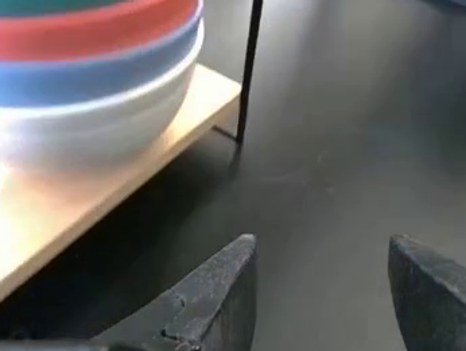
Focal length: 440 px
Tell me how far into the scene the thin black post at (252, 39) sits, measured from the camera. 30 centimeters
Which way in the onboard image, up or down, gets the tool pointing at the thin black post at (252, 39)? Up
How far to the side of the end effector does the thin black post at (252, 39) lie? Left by 3 centimeters
